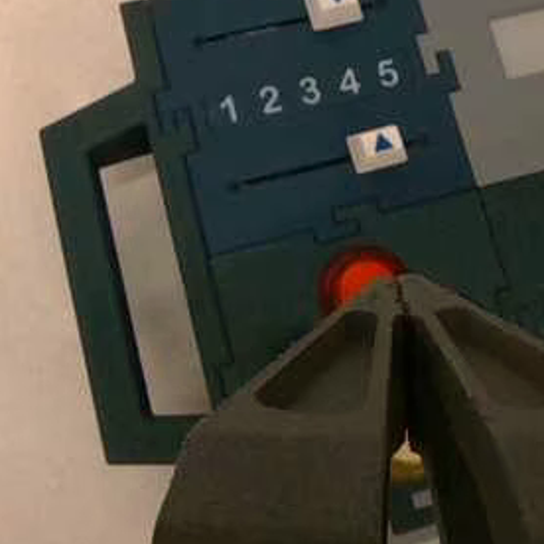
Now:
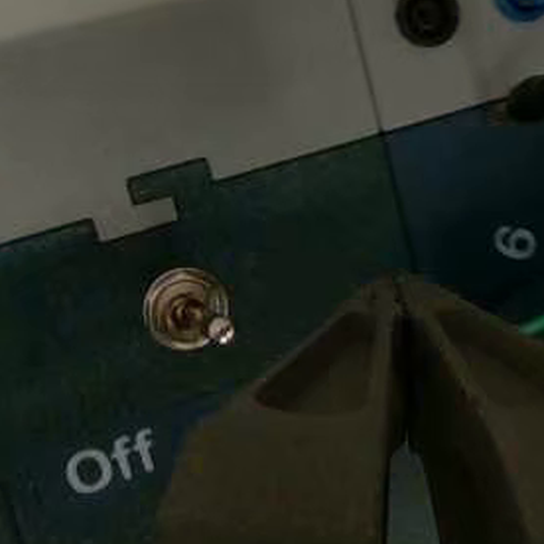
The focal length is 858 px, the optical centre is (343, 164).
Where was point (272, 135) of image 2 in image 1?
out of view
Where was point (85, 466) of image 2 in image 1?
out of view
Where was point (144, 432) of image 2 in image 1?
out of view
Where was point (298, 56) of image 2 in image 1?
out of view
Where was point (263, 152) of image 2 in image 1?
out of view
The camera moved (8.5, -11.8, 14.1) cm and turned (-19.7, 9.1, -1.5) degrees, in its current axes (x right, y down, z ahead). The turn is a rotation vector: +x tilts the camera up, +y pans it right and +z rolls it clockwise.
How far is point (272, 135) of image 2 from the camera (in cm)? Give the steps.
Same point in image 1: out of view, so can't triangulate
Depth: about 17.6 cm
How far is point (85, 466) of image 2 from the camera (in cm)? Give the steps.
Same point in image 1: out of view, so can't triangulate
Depth: about 17.2 cm
